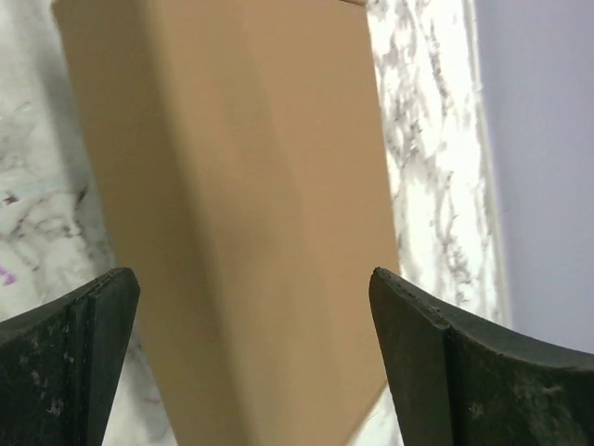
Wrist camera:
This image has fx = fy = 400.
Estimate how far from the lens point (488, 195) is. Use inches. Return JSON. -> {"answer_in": 22}
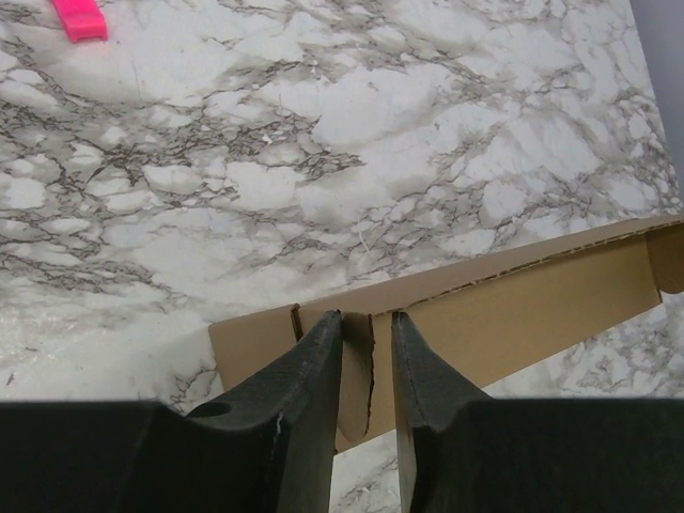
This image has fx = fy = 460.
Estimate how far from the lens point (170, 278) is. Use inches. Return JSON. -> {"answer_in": 14}
